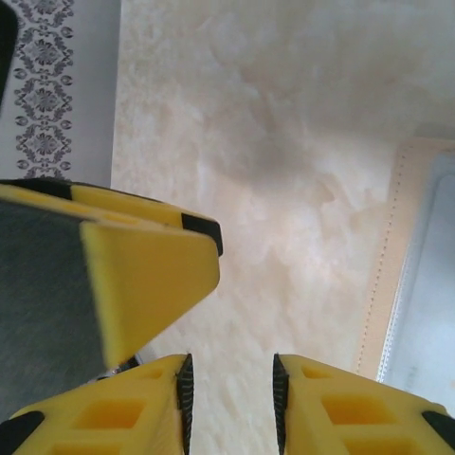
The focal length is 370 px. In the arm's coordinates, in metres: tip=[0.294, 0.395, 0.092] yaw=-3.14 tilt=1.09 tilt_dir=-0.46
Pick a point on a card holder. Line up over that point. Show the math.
Card holder: at (383, 275)
Spot straight below the gripper: (421, 324)
Gap right in the picture ≈ -0.016 m
Gap up in the picture ≈ 0.015 m
Picture right, in the arm's axes = (cos(yaw), sin(yaw)) = (cos(-3.14), sin(-3.14)) = (-1.000, -0.002)
Picture up, in the arm's axes = (-sin(yaw), cos(yaw)) = (0.002, -1.000)
Move = gap right * picture right + gap up * picture up = -0.016 * (-1.000, -0.002) + 0.015 * (0.002, -1.000) = (0.016, -0.015) m
Goal = tip + move = (0.294, 0.395) + (0.016, -0.015) = (0.310, 0.380) m
Distance to move = sqrt(0.016^2 + (-0.015)^2) = 0.022 m
Already lined up (within 0.02 m)? 0.022 >= 0.02, so no
